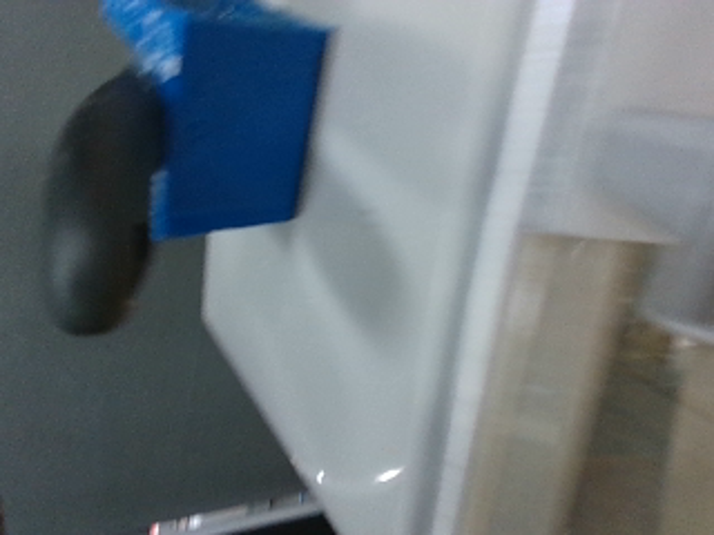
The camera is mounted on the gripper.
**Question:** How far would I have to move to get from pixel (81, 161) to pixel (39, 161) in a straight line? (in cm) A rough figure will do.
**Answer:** 37

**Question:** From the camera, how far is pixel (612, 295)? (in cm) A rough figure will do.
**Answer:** 12

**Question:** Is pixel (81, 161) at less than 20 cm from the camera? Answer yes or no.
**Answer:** yes

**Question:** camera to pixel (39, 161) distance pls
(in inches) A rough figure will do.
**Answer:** 17

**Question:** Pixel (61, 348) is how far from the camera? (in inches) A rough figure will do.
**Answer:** 21

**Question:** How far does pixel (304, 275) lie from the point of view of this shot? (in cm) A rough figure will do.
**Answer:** 18

